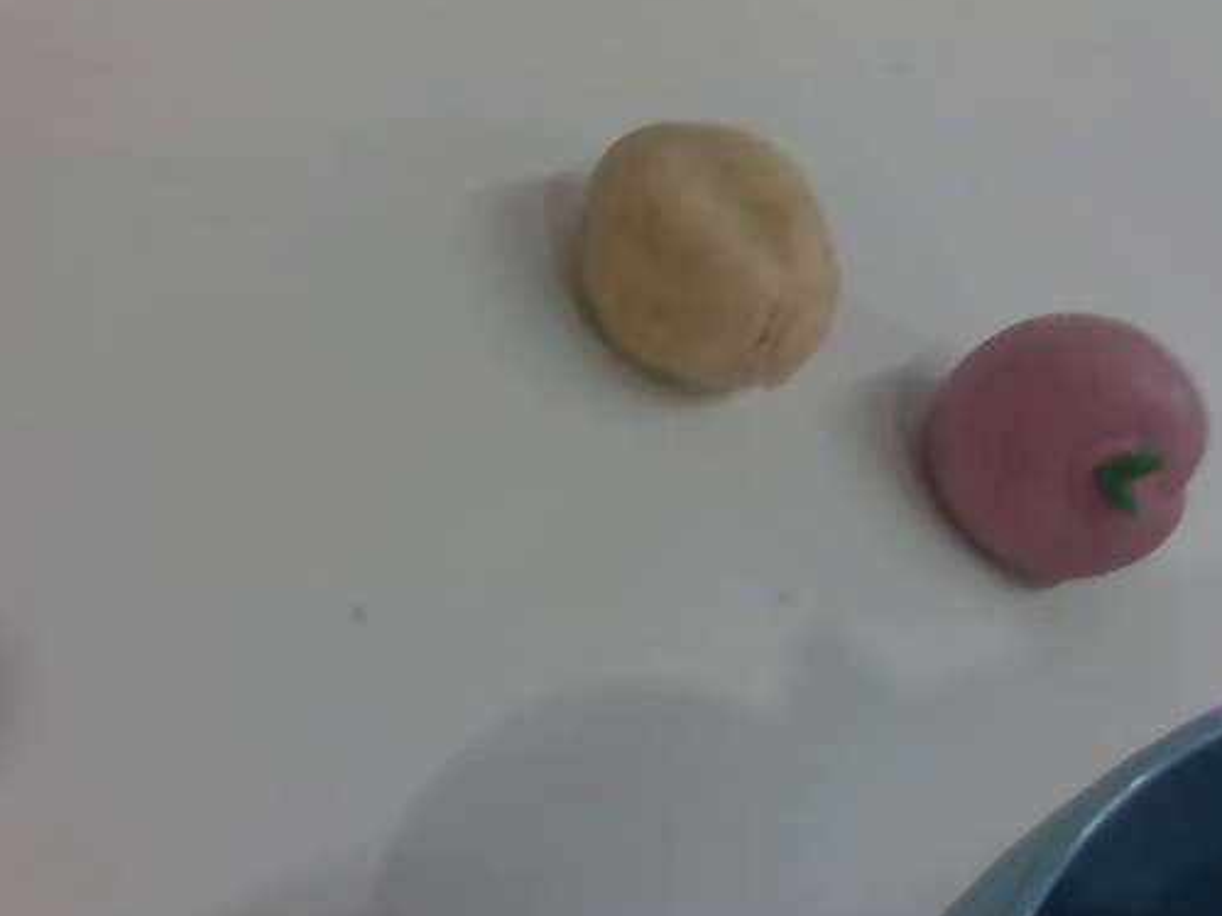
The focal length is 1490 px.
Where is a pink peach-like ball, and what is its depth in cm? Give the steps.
Position in the image: (1051, 446)
Edges: (970, 544), (1166, 349)
Size in the image = sqrt((1166 - 970)^2 + (544 - 349)^2) = 276 px
Physical size: about 6.5 cm
Distance = focal length * physical size / size in the image = 1490 * 6.5 / 276 = 35.1 cm
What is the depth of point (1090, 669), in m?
0.382
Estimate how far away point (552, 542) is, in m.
0.321
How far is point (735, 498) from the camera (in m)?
0.352
